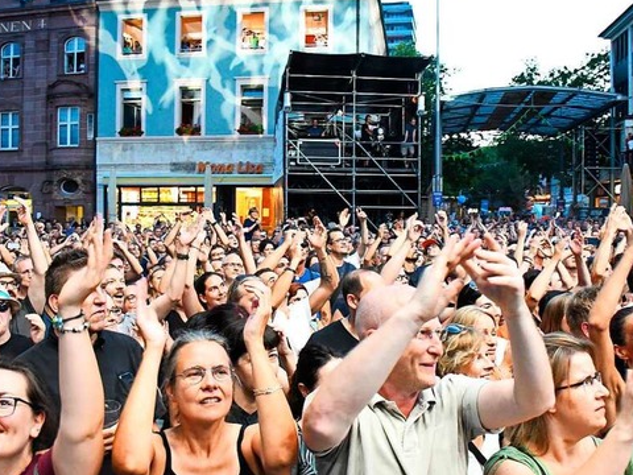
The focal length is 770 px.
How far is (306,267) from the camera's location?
9.72 m

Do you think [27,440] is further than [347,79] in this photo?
No

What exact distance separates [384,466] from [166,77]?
3085 cm

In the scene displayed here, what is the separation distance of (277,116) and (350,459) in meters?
23.5

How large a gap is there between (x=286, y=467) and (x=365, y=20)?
28834mm

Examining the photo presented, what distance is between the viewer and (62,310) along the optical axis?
2.58 metres

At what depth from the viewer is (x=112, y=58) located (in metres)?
31.8

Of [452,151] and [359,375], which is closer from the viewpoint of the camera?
[359,375]

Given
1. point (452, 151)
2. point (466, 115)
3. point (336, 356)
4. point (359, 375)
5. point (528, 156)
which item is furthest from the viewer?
point (528, 156)

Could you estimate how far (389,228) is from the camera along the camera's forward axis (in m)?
15.3

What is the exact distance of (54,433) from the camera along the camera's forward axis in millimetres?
2804

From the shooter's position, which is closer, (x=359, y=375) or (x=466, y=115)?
(x=359, y=375)

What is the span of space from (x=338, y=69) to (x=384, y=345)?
56.3 feet

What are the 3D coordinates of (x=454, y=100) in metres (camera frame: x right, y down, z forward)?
(4.12, -4.08, 22.87)

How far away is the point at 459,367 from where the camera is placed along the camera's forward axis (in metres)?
3.92

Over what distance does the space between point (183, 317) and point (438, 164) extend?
1466 cm

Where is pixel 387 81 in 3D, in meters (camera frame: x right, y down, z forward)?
(1.81, -4.00, 19.58)

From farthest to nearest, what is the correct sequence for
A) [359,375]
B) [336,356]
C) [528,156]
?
[528,156] > [336,356] > [359,375]

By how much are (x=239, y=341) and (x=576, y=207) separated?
25.2m

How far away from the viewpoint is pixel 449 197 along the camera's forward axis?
4302 cm

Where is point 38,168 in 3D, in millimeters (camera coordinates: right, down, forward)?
(-11610, -2898, 32162)

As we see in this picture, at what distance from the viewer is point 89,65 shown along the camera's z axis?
31.9m

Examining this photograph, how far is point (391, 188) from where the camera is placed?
19.0 metres
